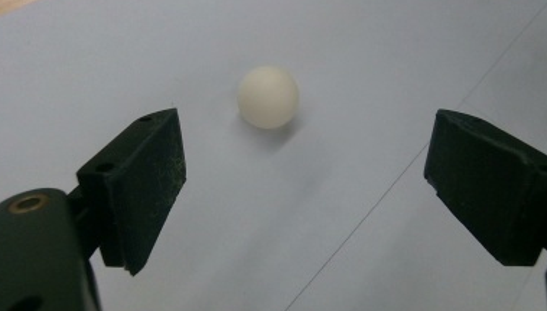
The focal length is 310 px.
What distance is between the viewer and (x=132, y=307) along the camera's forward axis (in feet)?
0.523

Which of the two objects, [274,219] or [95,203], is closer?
[95,203]

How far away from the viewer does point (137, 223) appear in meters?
0.077

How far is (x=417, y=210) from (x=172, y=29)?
22.6 cm

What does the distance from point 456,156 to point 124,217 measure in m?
0.089

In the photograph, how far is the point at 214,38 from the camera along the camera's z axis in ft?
0.823

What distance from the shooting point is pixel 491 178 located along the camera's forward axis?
3.00 inches

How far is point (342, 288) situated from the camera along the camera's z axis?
17.0 centimetres

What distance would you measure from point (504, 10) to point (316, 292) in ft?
1.072

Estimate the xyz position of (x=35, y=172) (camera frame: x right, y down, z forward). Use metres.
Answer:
(-0.141, 0.010, 0.190)

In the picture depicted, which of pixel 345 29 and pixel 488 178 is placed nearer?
pixel 488 178

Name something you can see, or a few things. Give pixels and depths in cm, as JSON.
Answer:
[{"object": "ball", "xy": [266, 99], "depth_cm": 18.6}]

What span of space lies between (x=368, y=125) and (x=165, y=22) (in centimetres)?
18.1

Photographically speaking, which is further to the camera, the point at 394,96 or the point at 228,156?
the point at 394,96

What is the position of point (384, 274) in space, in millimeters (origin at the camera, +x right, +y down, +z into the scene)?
(63, 67, 174)

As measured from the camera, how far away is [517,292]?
174 mm

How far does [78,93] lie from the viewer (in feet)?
0.717

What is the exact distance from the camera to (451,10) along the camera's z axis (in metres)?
0.292
